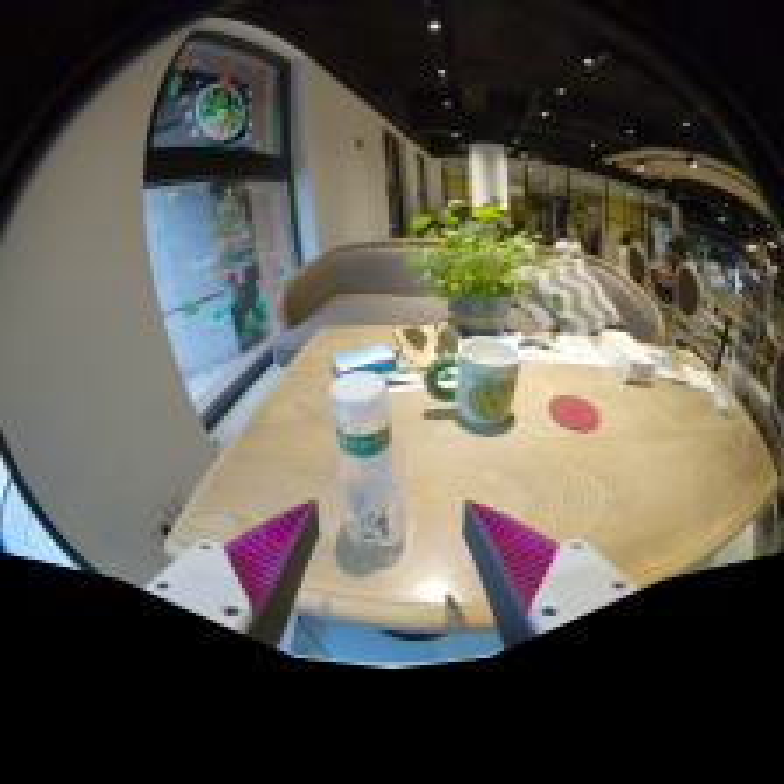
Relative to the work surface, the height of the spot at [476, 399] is 4.3 cm.
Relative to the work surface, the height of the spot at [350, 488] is 8.6 cm.
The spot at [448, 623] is 0.0 cm above the work surface.
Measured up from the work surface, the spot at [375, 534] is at 2.5 cm.
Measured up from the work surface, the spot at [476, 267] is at 16.5 cm.
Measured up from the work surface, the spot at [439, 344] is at 2.2 cm.
